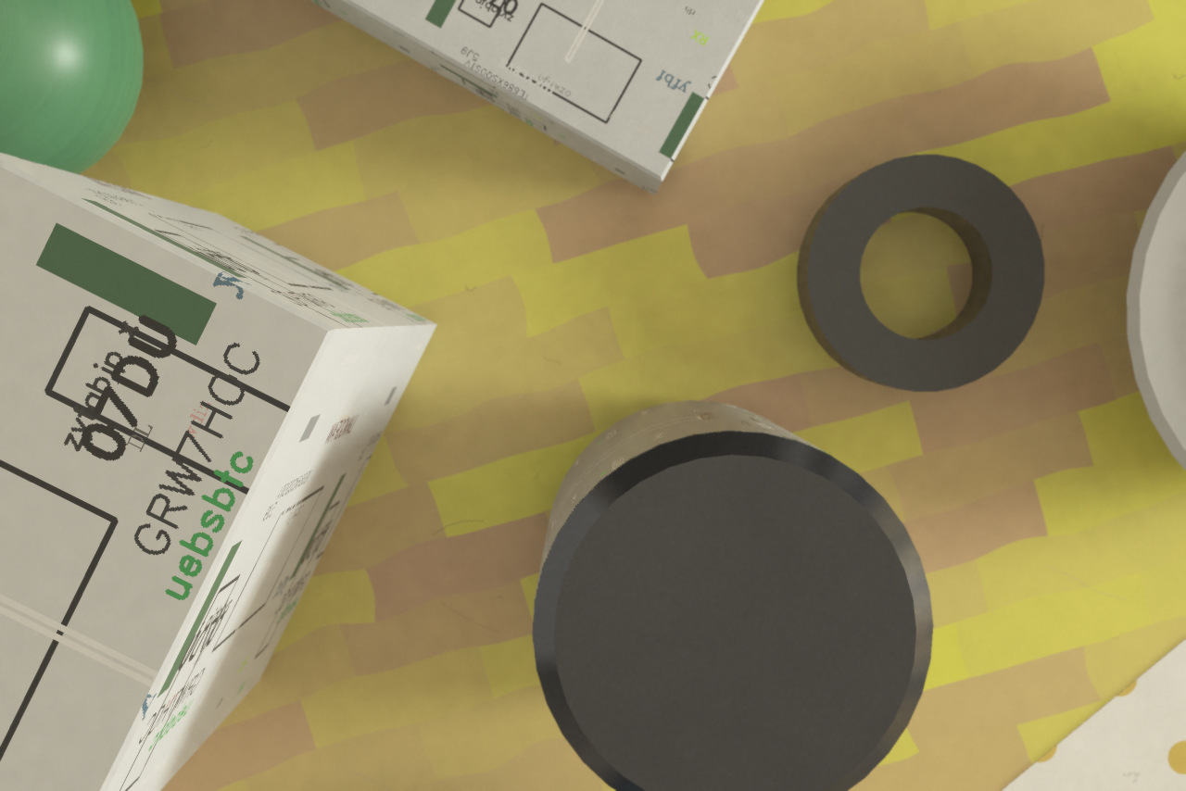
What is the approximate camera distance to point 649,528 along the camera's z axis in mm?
270

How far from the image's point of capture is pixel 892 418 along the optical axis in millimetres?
380

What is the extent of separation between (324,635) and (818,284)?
0.153 m

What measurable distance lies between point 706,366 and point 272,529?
145 millimetres

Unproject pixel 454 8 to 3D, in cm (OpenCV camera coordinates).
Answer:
(-3.1, -8.7, 33.4)

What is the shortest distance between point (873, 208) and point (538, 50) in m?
0.089

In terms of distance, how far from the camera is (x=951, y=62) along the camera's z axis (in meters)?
0.375

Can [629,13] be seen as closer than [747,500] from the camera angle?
No

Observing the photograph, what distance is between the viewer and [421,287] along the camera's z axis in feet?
1.239

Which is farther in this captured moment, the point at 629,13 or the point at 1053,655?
the point at 1053,655

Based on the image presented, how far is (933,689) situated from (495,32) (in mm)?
197

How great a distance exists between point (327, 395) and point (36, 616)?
0.057m

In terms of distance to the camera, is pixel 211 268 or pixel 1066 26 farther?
pixel 1066 26

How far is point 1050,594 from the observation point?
382 millimetres

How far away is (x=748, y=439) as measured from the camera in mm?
272

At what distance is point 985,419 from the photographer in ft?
1.247

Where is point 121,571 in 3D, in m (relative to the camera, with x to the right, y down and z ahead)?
(-0.071, 0.027, 0.225)

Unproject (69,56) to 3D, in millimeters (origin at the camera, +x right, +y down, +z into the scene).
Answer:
(-112, -73, 320)

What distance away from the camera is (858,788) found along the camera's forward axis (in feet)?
1.263

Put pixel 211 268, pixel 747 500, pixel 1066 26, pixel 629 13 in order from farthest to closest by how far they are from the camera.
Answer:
pixel 1066 26
pixel 629 13
pixel 747 500
pixel 211 268

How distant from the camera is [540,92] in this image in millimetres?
335

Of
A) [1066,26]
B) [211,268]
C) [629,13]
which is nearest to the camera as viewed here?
[211,268]

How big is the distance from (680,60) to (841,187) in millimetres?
59
